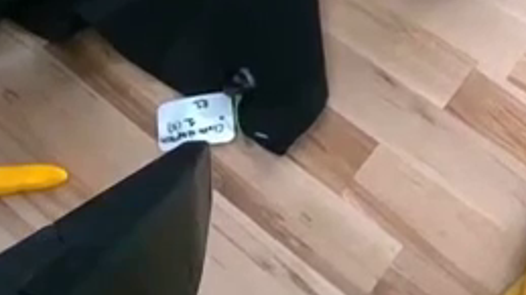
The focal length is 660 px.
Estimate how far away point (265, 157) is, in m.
0.424
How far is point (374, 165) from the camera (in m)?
0.420
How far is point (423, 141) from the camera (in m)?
0.426
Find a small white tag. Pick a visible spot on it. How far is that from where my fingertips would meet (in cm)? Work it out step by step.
Where the fingertips would meet: at (384, 166), depth ≈ 10.9 cm
Small white tag: at (198, 116), depth ≈ 43.5 cm
Forward = object depth - fingertip depth = 43.5 - 10.9 = 32.6 cm
Right of the fingertips ≈ -9.1 cm
Down from the fingertips ≈ 2.3 cm
Straight-line distance = sqrt(forward^2 + right^2 + down^2) = sqrt(32.6^2 + (-9.1)^2 + 2.3^2) = 33.9 cm
